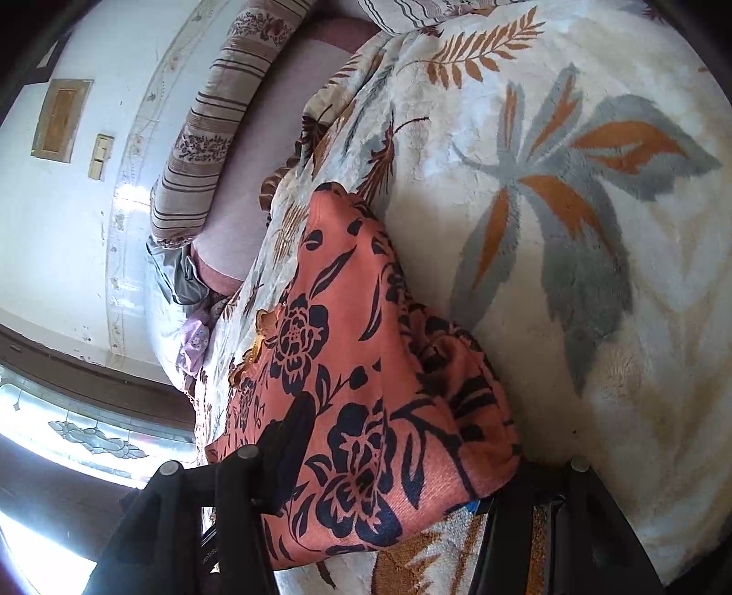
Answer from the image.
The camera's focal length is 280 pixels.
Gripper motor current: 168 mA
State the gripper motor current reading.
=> 168 mA
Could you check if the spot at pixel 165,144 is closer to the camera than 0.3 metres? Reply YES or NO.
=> NO
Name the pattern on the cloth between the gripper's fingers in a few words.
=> Dark flowers and leaves
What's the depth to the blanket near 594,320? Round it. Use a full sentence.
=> The z-distance from the camera to the blanket near 594,320 is 0.07 metres.
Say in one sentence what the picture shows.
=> A gripper is at a piece of coral-coloured fabric with dark flowers, lying on a cream leaf-patterned blanket, with cushions and a wall behind.
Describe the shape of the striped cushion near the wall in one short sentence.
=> It is long and rounded, like a bolster.
